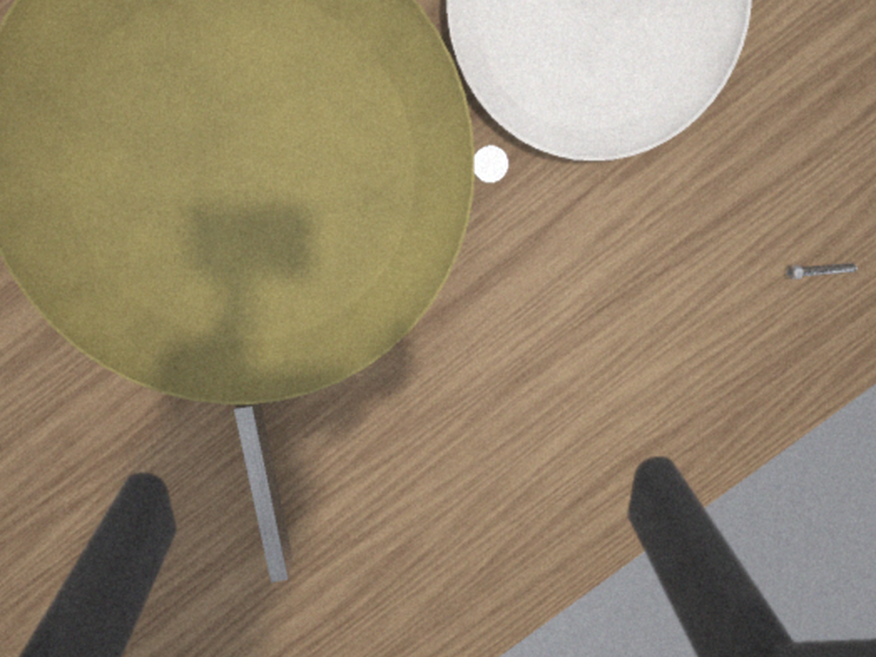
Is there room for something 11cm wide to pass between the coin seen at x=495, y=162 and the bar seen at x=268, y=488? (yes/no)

Yes

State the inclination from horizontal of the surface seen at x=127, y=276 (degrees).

0 degrees

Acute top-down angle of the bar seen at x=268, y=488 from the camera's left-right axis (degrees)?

82 degrees

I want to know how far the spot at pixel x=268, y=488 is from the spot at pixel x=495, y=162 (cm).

23cm

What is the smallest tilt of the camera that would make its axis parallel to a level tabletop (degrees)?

76 degrees

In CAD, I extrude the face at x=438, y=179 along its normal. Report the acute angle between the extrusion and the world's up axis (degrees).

38 degrees

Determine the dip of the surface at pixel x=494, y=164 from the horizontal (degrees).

0 degrees

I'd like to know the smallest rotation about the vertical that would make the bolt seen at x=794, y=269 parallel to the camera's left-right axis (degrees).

3 degrees

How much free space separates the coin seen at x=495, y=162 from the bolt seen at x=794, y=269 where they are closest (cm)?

19cm

